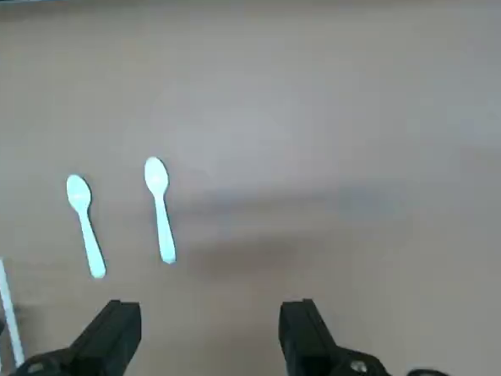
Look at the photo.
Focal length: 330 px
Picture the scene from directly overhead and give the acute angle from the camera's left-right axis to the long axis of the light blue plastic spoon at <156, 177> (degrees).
81°
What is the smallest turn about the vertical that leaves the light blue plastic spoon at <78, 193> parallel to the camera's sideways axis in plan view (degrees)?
80°
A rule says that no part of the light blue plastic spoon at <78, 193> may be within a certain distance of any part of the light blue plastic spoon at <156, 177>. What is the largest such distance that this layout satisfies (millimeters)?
84 millimetres
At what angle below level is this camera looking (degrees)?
85°
